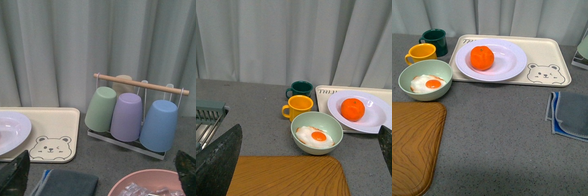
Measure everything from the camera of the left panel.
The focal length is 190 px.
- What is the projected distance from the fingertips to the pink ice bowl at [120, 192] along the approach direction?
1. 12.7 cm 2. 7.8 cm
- 1
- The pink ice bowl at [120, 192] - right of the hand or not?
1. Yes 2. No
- 1
